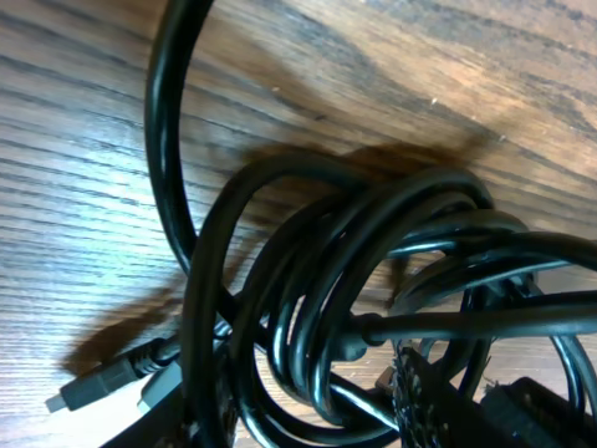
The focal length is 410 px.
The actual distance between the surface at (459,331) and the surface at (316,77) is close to 57 mm.
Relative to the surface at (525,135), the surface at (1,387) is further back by 38 mm.
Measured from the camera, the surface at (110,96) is 75 mm away.
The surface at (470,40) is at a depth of 78 mm.
